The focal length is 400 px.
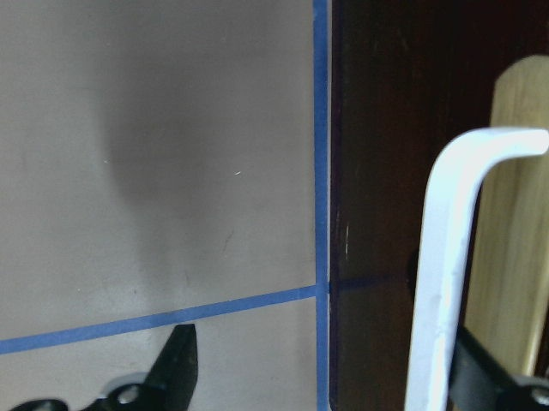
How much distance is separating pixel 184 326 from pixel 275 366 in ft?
0.60

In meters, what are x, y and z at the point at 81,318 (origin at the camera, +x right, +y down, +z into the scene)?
(-0.125, 0.071, 0.254)

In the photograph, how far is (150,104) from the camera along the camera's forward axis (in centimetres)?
23.2

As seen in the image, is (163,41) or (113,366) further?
(113,366)

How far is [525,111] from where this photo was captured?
131 millimetres

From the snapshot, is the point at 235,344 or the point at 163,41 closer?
the point at 163,41

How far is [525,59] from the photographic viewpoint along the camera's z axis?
132 mm

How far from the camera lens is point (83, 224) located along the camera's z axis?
239mm

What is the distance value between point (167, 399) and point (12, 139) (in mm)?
180

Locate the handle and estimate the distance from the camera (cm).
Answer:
[446,282], 13.1 cm

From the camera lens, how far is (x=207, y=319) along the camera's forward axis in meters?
0.28

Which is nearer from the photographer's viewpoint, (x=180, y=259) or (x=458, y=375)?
(x=458, y=375)

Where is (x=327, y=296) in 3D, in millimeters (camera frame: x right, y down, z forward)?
(38, 68, 302)

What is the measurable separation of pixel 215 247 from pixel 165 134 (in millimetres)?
81

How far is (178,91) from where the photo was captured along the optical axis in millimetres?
234

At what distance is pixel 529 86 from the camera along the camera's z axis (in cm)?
12.8

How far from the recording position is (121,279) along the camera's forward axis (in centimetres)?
25.5

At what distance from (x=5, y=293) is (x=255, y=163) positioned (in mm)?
170
